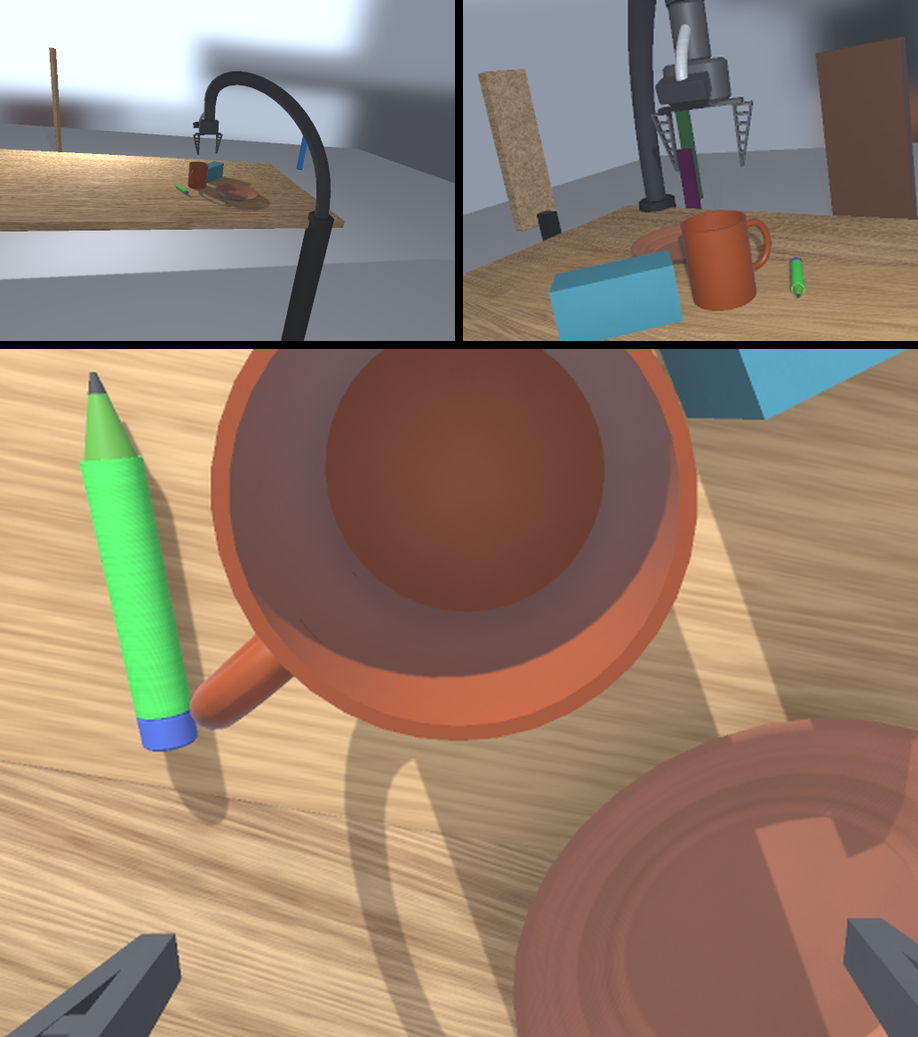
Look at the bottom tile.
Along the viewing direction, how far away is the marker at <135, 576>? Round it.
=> Approx. 9 in.
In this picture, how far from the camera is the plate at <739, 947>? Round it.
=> Approx. 11 in.
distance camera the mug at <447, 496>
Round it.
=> Approx. 10 in.
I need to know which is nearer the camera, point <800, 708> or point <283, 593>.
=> Point <283, 593>.
